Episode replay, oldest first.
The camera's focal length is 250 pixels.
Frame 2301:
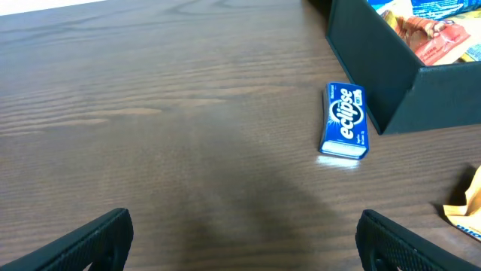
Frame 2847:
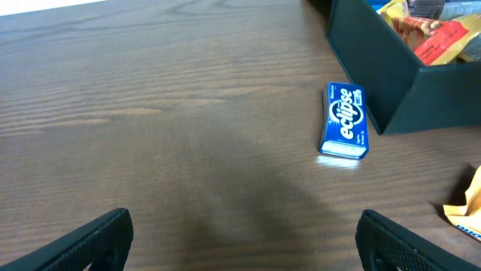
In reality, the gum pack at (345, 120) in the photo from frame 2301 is 37 millimeters wide.
